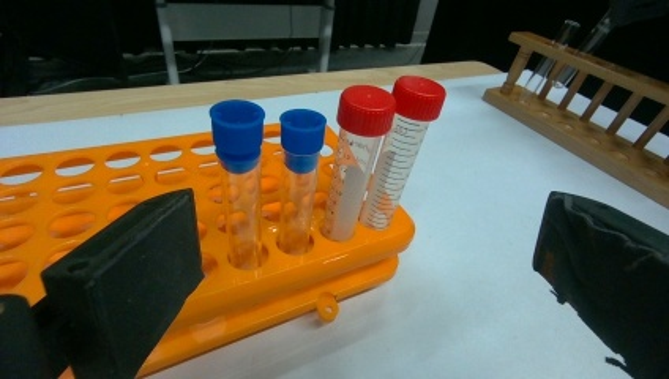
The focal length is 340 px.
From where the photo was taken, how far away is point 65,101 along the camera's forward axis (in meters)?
0.35

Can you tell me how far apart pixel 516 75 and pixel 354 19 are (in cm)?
207.6

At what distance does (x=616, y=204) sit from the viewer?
1.014 ft

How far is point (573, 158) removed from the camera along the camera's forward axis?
0.36 metres

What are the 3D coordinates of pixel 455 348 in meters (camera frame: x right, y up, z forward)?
(0.065, -0.085, 0.183)

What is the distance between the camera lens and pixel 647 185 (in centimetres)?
32.3

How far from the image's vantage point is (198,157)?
202 mm

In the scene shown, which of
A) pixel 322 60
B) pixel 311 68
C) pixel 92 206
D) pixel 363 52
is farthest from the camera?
pixel 363 52

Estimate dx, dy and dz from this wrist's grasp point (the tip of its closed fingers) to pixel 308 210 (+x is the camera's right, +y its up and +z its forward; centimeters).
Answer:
(-2.1, -0.1, 3.2)

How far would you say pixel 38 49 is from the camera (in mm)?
1492

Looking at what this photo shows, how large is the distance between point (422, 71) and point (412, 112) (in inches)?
18.29

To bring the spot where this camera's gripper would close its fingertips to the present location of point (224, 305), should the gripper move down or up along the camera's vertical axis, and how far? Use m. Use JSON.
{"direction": "down", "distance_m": 0.040}

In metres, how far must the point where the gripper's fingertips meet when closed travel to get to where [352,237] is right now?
0.06

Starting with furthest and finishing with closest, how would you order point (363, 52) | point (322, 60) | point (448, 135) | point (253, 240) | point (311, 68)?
1. point (363, 52)
2. point (311, 68)
3. point (322, 60)
4. point (448, 135)
5. point (253, 240)

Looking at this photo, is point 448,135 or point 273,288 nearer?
point 273,288

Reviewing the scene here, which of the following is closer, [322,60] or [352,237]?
[352,237]

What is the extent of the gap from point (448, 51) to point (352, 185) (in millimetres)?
1417

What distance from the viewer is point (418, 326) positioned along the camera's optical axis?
19.0cm

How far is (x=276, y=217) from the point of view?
176 millimetres

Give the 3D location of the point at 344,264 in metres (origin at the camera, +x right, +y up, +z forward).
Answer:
(0.005, -0.036, 0.165)

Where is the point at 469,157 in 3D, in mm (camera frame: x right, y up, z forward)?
(132, 32, 336)

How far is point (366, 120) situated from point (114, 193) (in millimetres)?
137

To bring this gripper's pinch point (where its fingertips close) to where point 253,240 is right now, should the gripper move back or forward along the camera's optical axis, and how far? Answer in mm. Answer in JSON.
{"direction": "forward", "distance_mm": 24}

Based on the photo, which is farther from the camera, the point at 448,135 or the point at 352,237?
the point at 448,135

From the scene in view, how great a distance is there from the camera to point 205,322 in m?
0.15

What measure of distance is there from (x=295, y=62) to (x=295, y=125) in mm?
2100

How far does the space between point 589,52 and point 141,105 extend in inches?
18.92
